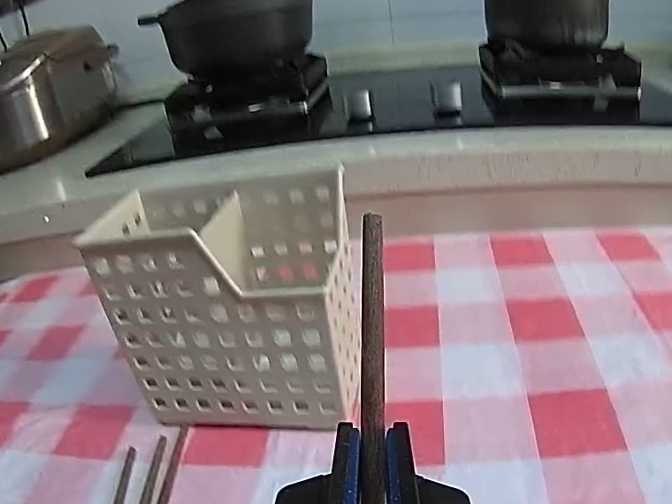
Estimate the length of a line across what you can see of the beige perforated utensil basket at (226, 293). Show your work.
Actual size ≈ 15.6 cm
Edge pixels: (206, 187), (233, 424)
Size in pixels = √((233 - 206)² + (424 - 187)²) = 239 px
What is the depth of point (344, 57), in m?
0.981
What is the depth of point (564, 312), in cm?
42.3
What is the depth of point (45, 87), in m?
0.730
